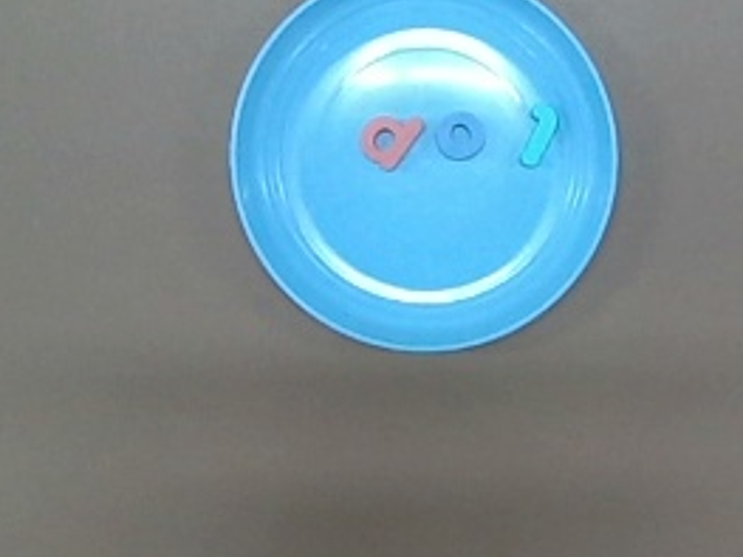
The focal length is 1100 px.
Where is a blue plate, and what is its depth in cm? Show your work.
Position in the image: (422, 139)
Edge pixels: (233, 156), (617, 156)
Apparent span = 617 - 233 = 384 px
Real span ~ 19.7 cm
Depth = focal length * real span / apparent span = 1100 * 19.7 / 384 = 56.4 cm
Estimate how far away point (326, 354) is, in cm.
59.8
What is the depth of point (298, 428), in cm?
60.4
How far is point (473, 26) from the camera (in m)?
0.566
